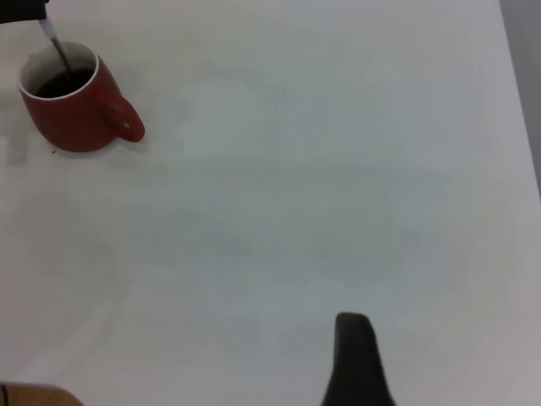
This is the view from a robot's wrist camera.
Give me the range from the camera to the cup. Measure in centimetres. Write numbers in words. Fifty-one centimetres
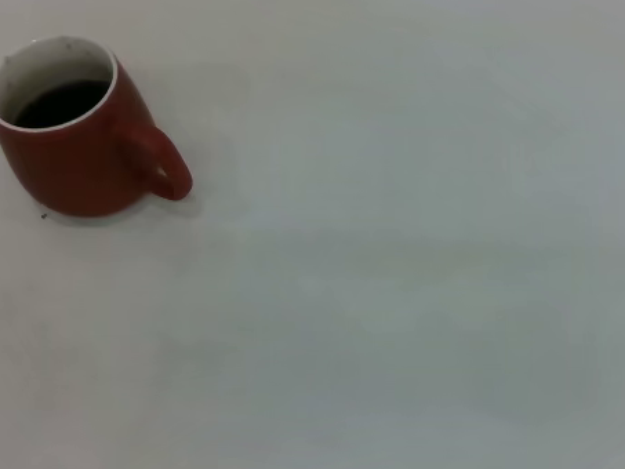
Give me the range from the camera to the red cup. Measure in centimetres. Write numbers in words. Fifty-three centimetres
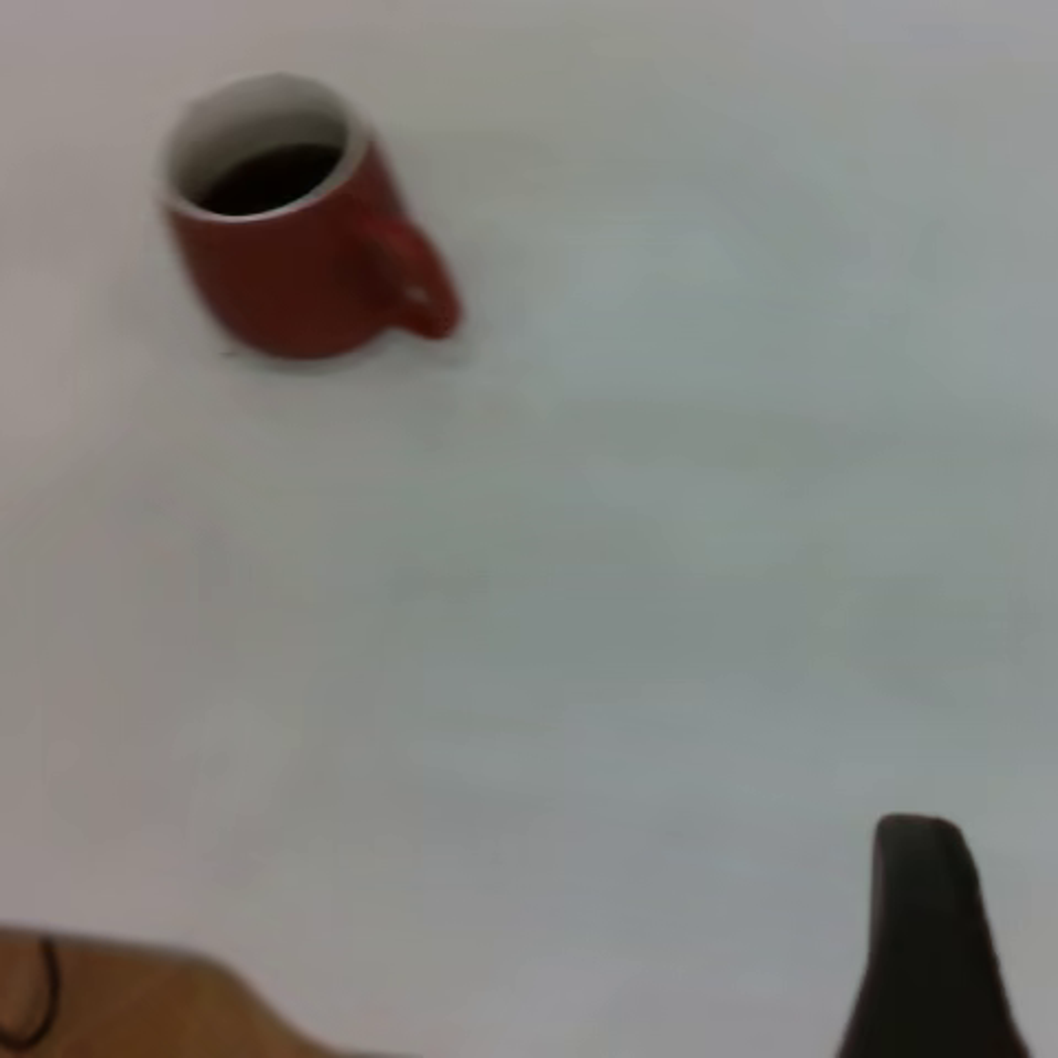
Give me the range from the camera to the cup. Measure in centimetres. Write numbers in words. Fifty-four centimetres
